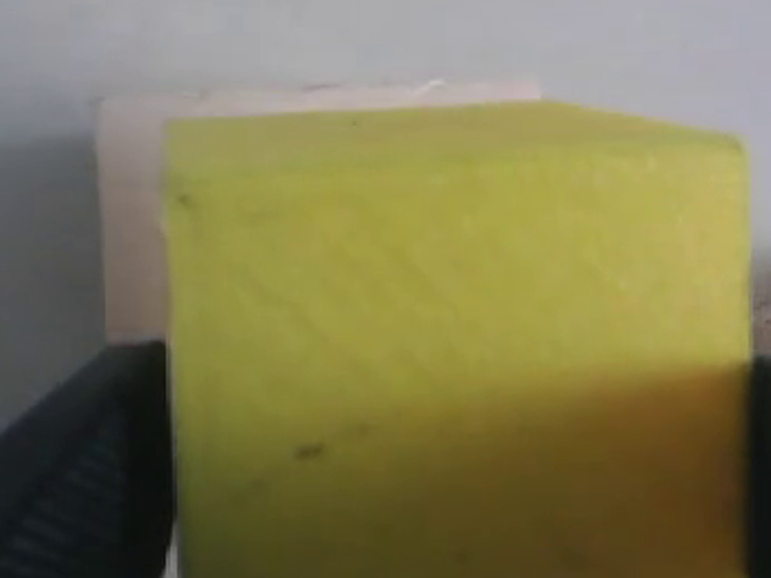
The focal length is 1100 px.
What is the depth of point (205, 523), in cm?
10.3
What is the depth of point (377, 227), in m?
0.106
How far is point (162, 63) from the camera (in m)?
0.268
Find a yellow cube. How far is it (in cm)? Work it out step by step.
Position in the image: (460, 323)
Edges: (177, 425), (742, 405)
Span in the image = √((742 − 177)² + (425 − 405)²) = 565 px
Actual span ≈ 5.8 cm
Distance = focal length × actual span ÷ span in the image = 1100 × 5.8 ÷ 565 = 11.3 cm
